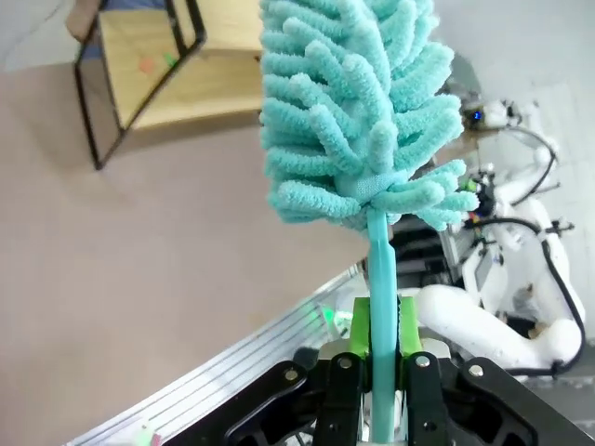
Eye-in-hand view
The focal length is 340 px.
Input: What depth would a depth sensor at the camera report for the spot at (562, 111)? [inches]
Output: Roughly 92.8 inches.
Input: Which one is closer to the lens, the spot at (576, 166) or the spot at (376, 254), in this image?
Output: The spot at (376, 254).
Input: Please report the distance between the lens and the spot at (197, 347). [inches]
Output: Roughly 22.0 inches.
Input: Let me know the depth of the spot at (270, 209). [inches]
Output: Roughly 28.7 inches.
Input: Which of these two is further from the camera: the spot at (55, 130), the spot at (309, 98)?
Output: The spot at (55, 130).
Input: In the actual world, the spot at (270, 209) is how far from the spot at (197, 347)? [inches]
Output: Roughly 13.0 inches.
